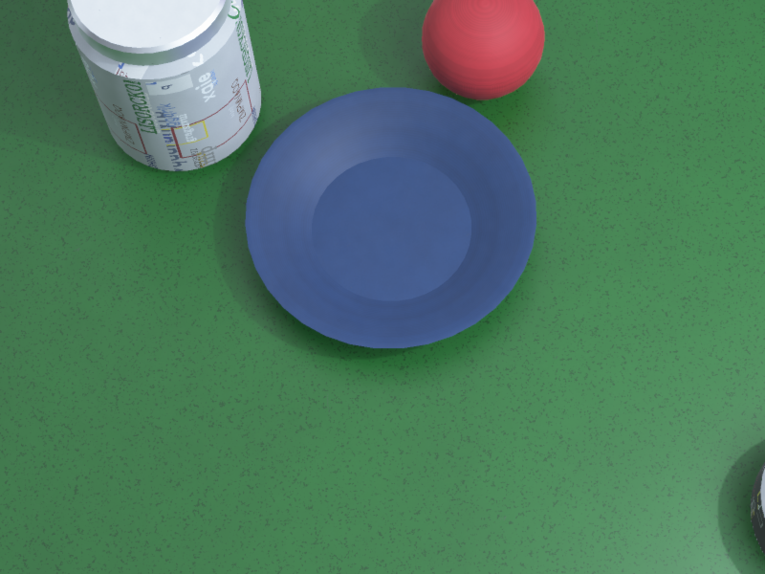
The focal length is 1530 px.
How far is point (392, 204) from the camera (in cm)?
82.3
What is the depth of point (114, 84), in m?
0.76
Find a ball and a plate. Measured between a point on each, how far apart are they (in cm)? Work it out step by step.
Ball: at (483, 45), depth ≈ 79.7 cm
Plate: at (390, 217), depth ≈ 82.0 cm
Difference in the image plane ≈ 10.1 cm
Depth difference = 82.0 − 79.7 = 2.3 cm
Total distance = √(difference in the image plane² + depth difference²) = √(10.1² + 2.3²) = 10.4 cm
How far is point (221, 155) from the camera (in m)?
0.83
